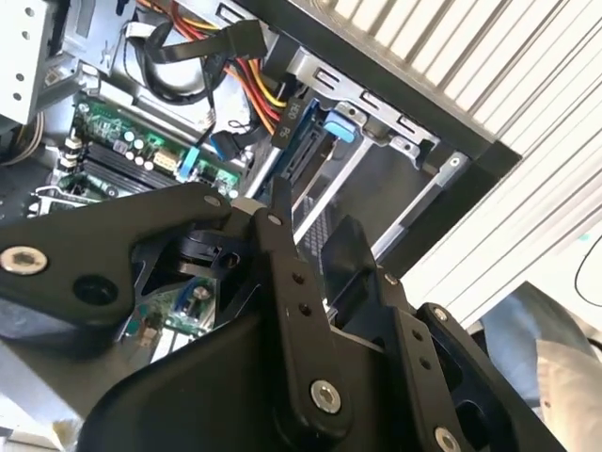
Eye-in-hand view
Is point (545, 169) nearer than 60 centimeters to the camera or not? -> Yes.
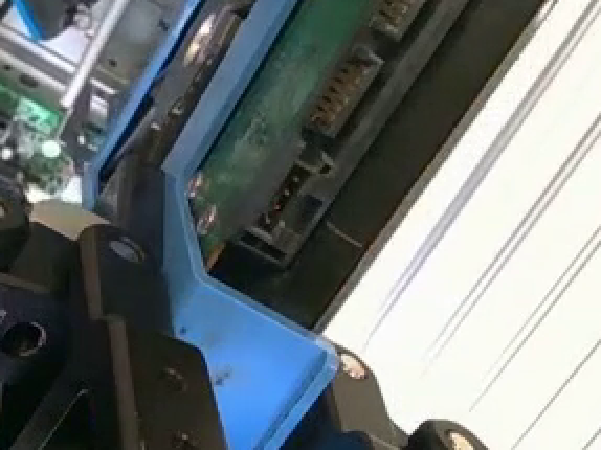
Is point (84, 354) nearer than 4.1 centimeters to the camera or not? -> No.
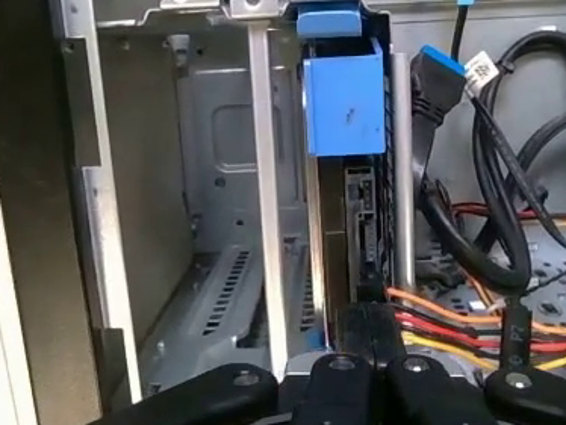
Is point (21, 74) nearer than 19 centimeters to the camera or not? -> Yes.
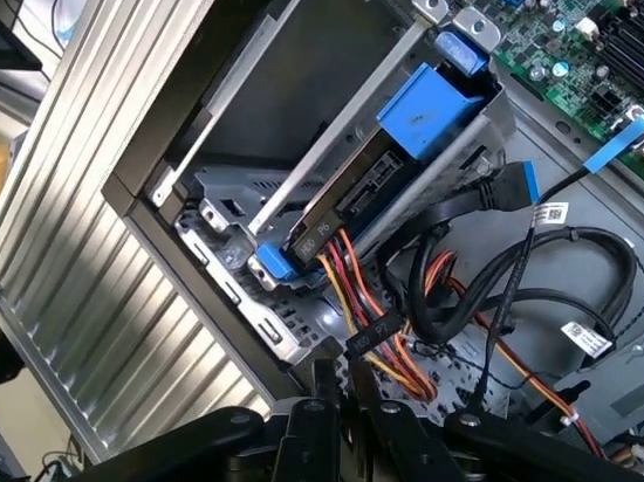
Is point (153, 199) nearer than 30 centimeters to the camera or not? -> Yes.
